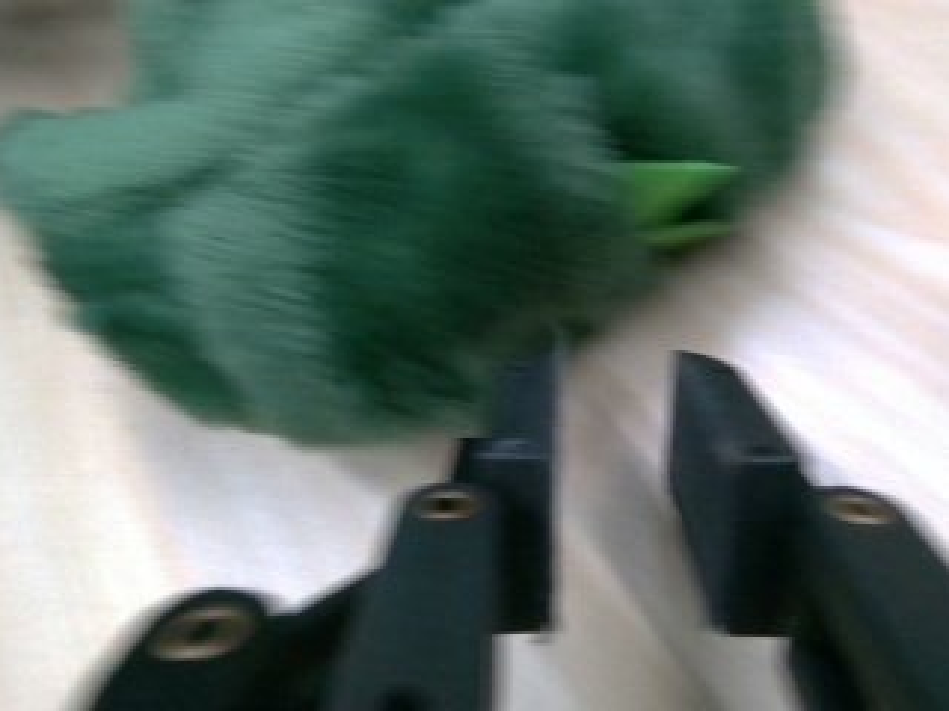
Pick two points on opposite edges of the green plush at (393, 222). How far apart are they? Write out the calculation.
Physical size ≈ 13.2 cm
Edges: (22, 222), (731, 222)
Size in the image = 731 - 22 = 709 px
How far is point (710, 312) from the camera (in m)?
0.139
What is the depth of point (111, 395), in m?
0.155
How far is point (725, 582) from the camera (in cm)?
7.6
